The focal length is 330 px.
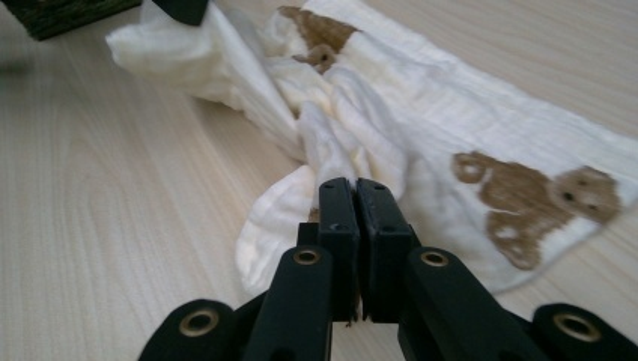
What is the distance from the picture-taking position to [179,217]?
17.1 cm

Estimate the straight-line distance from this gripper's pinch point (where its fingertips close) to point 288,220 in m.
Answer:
0.022

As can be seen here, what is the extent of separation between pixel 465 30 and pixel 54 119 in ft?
0.985

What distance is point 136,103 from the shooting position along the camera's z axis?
0.226 meters

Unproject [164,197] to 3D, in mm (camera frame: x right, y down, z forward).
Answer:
(-84, 10, 179)

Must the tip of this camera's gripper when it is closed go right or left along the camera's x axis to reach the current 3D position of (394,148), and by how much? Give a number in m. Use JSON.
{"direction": "right", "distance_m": 0.019}

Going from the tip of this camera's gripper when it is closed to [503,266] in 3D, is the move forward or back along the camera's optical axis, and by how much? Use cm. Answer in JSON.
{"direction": "forward", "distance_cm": 3.2}

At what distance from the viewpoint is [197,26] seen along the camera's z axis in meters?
0.156

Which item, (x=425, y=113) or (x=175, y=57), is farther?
(x=425, y=113)

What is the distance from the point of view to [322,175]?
110 millimetres

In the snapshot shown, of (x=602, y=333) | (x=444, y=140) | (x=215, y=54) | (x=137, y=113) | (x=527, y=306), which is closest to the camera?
(x=602, y=333)

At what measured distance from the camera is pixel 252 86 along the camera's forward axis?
15.4cm

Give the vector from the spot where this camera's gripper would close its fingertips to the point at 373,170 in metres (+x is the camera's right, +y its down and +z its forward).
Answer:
(0.011, -0.010, 0.005)

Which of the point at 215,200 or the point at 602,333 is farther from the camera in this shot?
the point at 215,200

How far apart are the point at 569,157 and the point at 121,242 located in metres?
0.239

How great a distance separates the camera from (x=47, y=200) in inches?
7.26

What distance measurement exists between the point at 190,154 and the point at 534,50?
9.44 inches

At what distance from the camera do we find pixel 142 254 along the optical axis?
0.161 meters

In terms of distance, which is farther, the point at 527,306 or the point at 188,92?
the point at 188,92

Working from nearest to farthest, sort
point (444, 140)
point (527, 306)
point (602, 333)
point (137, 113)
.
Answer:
point (602, 333) < point (527, 306) < point (444, 140) < point (137, 113)

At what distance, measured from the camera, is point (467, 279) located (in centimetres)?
6.0

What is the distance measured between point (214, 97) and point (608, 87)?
0.240 metres

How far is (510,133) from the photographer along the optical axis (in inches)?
7.30

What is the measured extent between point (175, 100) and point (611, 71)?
0.940 ft

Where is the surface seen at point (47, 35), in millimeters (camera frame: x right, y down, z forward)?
(-236, -126, 283)

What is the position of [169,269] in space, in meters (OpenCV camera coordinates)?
(-0.071, 0.043, 0.155)

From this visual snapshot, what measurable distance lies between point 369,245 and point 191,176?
0.141 metres
